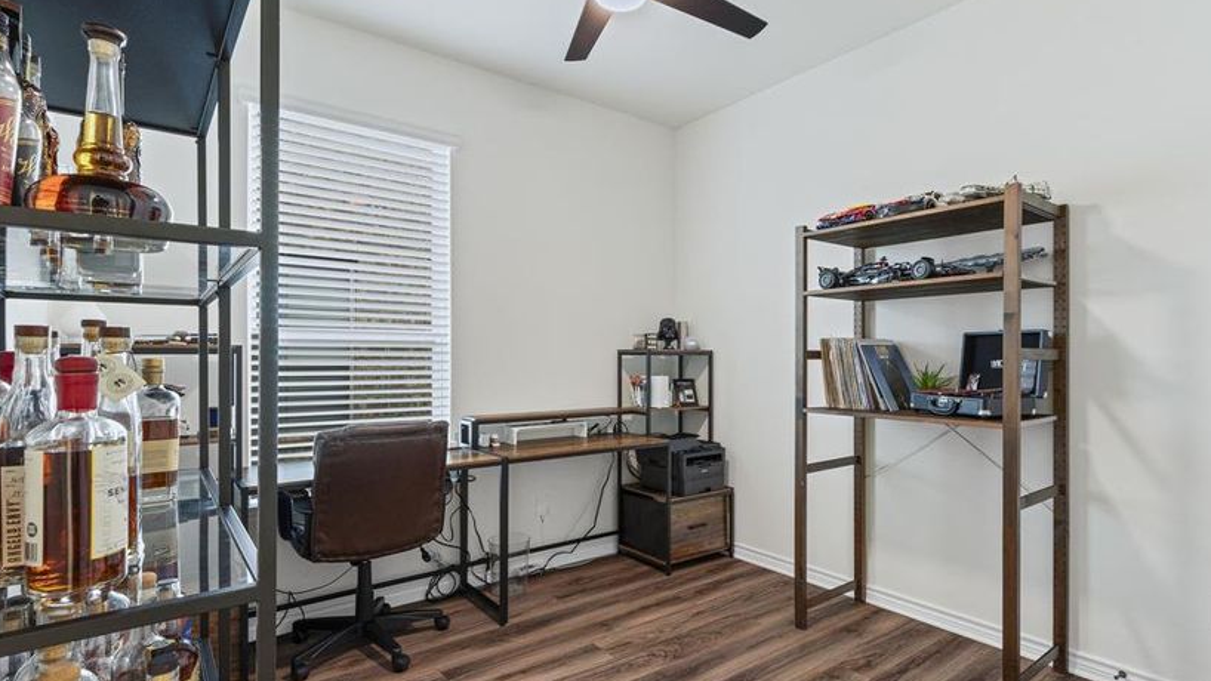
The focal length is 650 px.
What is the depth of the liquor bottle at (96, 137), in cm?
77.7
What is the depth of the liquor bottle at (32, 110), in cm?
85.8
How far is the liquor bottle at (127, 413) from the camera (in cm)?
85.0
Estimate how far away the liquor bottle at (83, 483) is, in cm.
70.6
